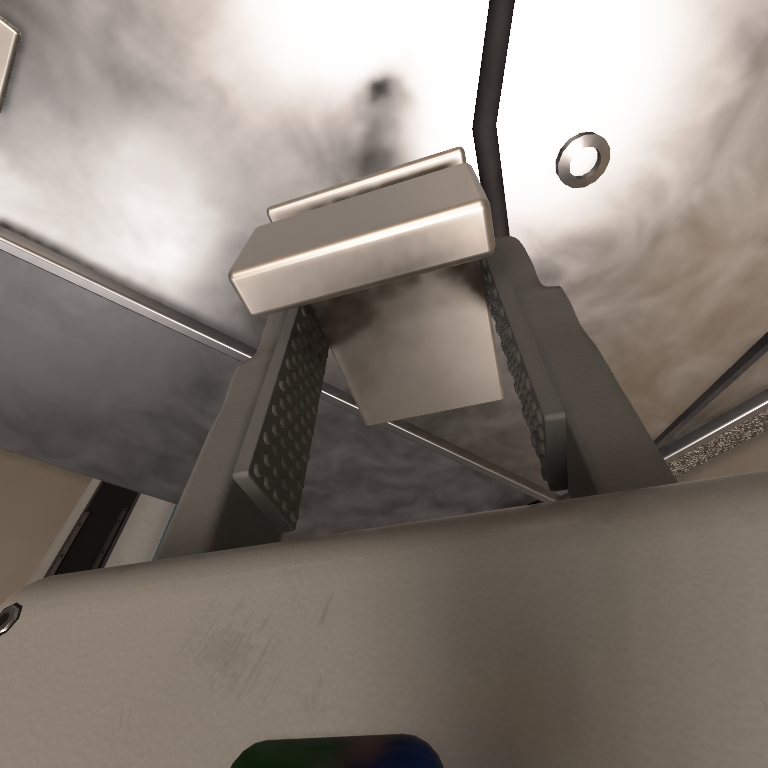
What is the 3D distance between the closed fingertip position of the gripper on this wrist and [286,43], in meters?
0.177

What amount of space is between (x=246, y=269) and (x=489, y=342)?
8.4 cm

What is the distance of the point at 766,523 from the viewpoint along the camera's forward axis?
39 mm

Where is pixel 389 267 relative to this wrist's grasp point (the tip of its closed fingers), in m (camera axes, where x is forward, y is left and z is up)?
(-0.056, 0.003, -0.010)

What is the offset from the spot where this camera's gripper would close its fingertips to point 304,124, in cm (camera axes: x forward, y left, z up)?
(10.9, 5.1, 11.8)

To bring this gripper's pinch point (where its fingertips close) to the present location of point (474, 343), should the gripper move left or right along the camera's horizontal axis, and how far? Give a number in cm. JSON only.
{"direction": "right", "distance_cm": 2.5}

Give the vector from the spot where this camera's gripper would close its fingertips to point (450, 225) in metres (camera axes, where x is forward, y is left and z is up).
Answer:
(-0.062, -0.008, -0.003)

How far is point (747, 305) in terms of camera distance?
0.328 metres

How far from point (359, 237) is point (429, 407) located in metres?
0.091

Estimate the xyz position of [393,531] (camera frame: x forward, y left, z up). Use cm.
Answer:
(5.1, -0.1, -1.7)

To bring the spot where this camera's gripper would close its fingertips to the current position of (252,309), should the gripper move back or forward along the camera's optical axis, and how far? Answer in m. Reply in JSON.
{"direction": "back", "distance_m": 0.049}

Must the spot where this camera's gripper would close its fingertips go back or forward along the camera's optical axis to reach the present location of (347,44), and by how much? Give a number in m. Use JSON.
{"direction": "forward", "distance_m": 0.084}

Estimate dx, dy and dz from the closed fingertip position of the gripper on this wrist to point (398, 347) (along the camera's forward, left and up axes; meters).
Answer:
(0.002, 0.000, -0.021)

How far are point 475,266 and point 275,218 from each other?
0.188ft

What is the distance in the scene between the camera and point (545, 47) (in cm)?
22.6

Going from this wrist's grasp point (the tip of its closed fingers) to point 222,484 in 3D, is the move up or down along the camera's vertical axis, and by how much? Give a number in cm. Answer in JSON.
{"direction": "down", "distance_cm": 5.1}

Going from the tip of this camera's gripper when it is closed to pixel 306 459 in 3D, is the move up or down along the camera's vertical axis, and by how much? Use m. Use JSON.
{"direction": "down", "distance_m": 0.052}

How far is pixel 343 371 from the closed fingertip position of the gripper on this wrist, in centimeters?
3.5

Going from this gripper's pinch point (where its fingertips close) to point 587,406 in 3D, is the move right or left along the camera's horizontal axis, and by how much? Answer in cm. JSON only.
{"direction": "right", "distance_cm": 2.8}

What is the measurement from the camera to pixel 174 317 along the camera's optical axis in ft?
1.091
